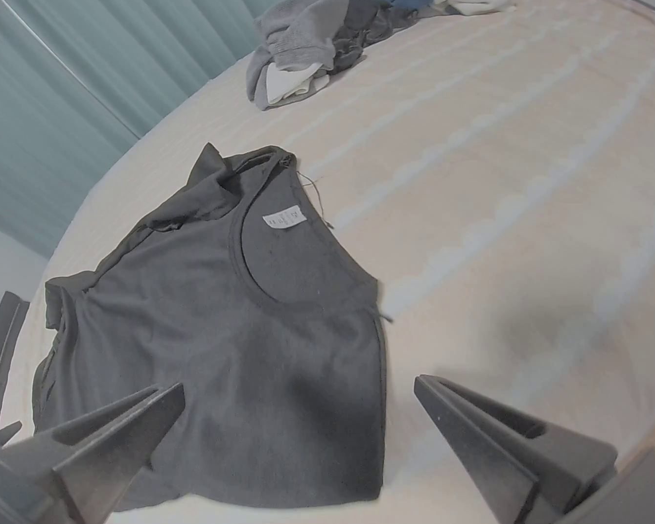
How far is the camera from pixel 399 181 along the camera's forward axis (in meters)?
0.187

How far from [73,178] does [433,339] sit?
2205 mm

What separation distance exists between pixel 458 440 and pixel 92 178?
214.8cm

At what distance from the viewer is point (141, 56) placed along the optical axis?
910 mm

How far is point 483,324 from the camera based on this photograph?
4.69 inches

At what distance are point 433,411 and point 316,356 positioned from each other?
7.4cm

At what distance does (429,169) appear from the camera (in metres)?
0.181

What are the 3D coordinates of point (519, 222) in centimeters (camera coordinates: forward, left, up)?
(13.5, -11.6, 2.3)

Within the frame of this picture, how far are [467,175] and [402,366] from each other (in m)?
0.135

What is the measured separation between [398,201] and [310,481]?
17.9 cm

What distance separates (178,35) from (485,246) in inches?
66.10

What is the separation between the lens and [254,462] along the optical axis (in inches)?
4.62

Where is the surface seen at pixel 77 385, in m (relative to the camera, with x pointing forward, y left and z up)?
(0.215, 0.319, -0.166)

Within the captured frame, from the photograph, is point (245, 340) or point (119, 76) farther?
point (119, 76)

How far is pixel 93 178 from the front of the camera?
1.265 m

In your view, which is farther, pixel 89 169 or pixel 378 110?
pixel 89 169

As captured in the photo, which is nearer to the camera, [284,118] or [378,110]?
[378,110]

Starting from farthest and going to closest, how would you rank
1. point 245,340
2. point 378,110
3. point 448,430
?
point 378,110 > point 245,340 > point 448,430

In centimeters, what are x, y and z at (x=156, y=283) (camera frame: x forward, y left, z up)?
(23.8, 18.5, -2.4)

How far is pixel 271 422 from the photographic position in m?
0.128

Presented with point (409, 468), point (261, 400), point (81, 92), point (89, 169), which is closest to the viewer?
point (409, 468)

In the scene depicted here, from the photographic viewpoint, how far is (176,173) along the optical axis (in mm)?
398

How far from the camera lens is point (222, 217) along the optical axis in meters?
0.247
